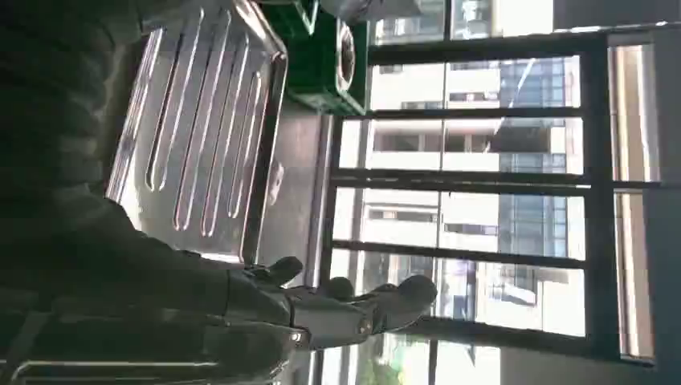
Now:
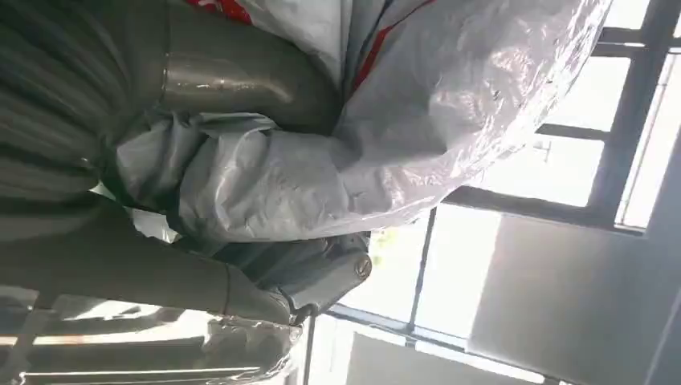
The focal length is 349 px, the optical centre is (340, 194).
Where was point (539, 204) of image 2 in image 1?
[535, 335]
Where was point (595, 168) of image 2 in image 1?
[583, 297]
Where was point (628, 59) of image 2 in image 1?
[585, 199]
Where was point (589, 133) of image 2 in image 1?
[565, 263]
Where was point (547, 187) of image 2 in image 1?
[542, 317]
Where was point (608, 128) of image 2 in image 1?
[583, 259]
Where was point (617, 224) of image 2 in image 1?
[624, 355]
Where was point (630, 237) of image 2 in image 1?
[640, 368]
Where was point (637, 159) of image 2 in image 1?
[619, 287]
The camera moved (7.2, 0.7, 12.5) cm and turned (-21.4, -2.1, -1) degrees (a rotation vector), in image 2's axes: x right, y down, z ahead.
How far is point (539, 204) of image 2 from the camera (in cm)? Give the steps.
In image 1: (535, 335)
Lens distortion: small
With the camera's turn undone = (535, 335) rotated by (21.4, 2.1, 1) degrees = (535, 202)
Parallax in x = 535 - 539 = -4 px, too small to triangulate
Depth by eye ≈ 218.1 cm
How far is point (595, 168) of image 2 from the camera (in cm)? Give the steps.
In image 1: (583, 297)
Lens distortion: small
With the camera's turn undone = (583, 297) rotated by (21.4, 2.1, 1) degrees = (591, 169)
Parallax in x = 591 - 595 = -4 px, too small to triangulate
Depth by eye ≈ 203.4 cm
